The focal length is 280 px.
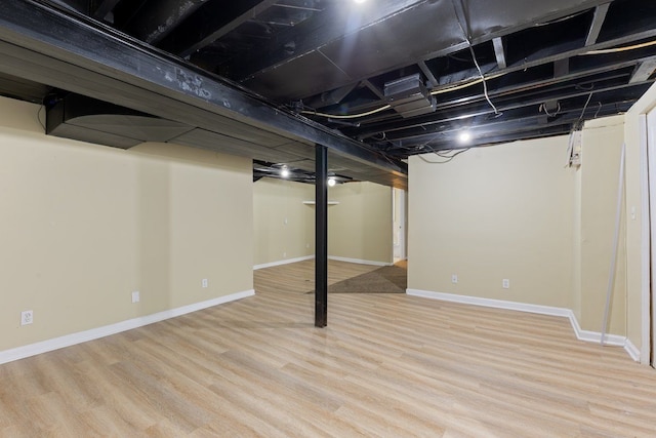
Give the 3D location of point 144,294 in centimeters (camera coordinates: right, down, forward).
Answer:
(-222, 91, 343)

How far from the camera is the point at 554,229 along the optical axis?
12.3 ft

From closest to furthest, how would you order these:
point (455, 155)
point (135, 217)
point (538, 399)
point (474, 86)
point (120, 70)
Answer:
point (120, 70) < point (538, 399) < point (474, 86) < point (135, 217) < point (455, 155)

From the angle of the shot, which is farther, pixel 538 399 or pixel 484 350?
pixel 484 350

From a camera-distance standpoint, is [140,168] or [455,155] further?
[455,155]

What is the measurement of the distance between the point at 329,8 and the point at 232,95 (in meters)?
0.99

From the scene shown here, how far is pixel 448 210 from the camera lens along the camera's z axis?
4.44 m

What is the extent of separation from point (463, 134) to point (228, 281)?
391cm

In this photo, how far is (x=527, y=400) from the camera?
199cm

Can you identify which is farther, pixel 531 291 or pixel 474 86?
pixel 531 291

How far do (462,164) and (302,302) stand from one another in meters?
3.20

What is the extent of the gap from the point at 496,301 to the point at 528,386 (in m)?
2.10

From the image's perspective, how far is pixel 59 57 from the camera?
4.87 feet

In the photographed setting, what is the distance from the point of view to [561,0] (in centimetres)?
136

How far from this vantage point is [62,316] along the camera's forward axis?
9.23 ft

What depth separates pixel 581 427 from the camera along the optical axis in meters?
1.73

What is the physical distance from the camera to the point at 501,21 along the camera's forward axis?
4.89ft

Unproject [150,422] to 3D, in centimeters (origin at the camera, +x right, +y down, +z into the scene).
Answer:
(-112, 128, 179)

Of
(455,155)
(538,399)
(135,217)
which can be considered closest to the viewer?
(538,399)

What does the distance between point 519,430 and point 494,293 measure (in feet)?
8.78

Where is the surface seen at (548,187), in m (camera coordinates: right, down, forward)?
(2.94, -0.42, 3.78)

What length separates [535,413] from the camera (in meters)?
1.85

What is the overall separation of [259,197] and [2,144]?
4825 millimetres
